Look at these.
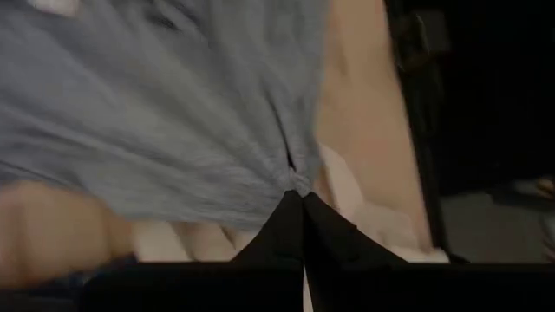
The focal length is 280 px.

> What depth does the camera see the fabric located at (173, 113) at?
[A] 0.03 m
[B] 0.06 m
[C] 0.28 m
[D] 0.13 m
[C]
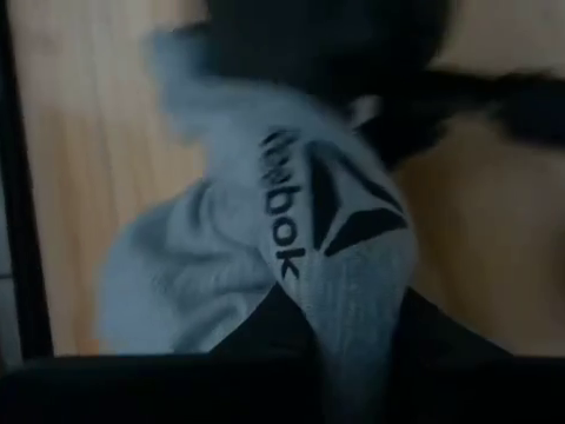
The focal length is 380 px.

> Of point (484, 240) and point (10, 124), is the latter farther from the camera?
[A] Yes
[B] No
[A]
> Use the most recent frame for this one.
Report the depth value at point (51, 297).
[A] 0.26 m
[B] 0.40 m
[B]
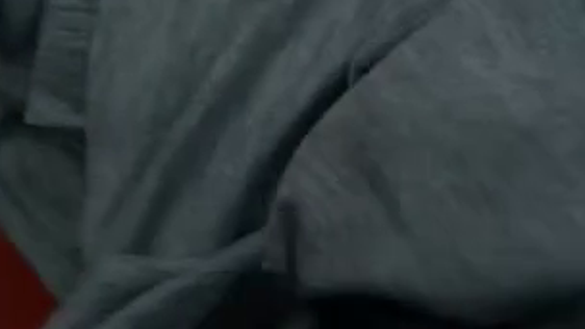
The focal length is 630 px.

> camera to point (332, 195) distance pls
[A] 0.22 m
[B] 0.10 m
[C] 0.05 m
[B]
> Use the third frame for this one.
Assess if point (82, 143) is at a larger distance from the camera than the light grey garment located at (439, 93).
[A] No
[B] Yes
[B]
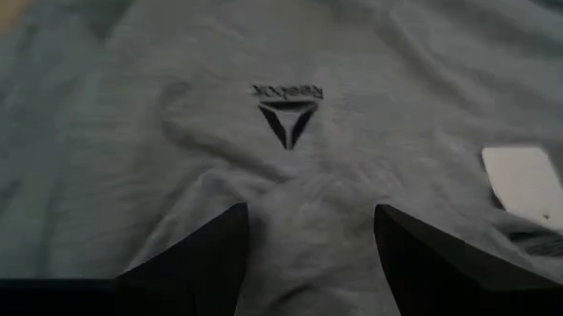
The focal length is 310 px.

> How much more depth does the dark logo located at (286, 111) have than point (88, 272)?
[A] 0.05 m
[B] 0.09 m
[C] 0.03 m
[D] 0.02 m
[A]
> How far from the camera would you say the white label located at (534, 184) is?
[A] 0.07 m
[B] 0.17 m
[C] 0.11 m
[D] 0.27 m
[B]
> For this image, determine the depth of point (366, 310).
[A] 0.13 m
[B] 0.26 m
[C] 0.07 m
[A]
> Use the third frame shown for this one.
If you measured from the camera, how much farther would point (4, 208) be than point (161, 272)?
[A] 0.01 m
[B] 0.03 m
[B]
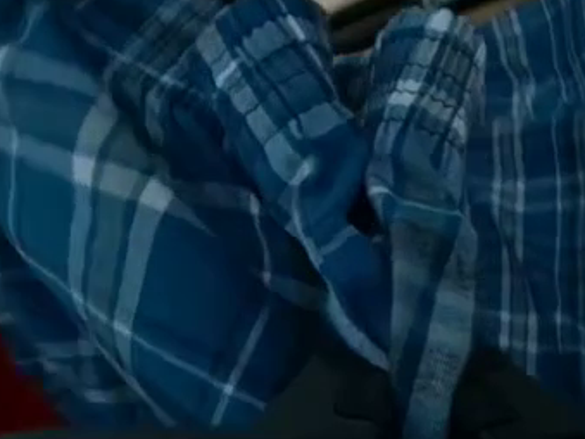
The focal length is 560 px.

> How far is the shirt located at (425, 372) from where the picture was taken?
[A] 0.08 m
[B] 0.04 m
[A]
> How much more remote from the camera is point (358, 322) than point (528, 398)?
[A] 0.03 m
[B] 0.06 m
[A]
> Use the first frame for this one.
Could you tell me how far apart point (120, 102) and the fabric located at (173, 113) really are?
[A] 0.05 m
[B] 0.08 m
[A]
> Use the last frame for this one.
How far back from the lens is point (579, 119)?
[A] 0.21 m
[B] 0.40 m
[B]
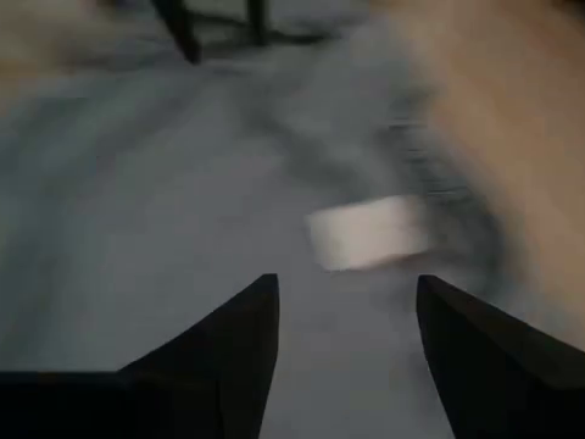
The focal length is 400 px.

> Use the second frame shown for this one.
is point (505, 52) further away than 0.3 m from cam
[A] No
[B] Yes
[A]
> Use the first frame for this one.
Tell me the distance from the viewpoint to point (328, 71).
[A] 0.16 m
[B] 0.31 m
[B]
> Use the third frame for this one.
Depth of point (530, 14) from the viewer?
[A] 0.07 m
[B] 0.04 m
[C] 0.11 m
[C]
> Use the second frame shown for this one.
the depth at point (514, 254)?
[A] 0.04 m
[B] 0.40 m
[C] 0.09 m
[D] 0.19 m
[D]
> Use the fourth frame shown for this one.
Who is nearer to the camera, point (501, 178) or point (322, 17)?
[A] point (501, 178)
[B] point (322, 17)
[A]
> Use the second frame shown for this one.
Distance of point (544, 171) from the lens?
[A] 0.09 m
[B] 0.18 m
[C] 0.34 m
[B]
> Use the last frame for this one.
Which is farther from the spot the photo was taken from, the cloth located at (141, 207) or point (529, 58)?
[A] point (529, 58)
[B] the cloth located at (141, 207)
[A]
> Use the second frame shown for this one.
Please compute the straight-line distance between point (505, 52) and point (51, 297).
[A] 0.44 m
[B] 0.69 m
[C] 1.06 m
[A]
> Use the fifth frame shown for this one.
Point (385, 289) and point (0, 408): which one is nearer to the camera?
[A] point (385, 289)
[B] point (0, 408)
[A]
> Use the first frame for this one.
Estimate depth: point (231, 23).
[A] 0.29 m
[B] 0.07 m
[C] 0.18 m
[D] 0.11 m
[A]
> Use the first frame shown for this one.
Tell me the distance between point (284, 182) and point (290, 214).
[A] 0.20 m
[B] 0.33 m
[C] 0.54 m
[A]
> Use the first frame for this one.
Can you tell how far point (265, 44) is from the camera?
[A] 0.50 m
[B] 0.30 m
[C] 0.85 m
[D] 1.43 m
[B]
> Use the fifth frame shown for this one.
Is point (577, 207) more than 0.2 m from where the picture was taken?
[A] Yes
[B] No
[A]
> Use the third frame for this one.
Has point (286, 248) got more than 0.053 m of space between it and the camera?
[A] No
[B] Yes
[B]
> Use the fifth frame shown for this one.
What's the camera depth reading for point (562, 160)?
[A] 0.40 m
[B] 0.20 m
[A]
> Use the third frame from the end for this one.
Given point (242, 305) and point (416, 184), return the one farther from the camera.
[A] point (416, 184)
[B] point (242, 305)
[A]
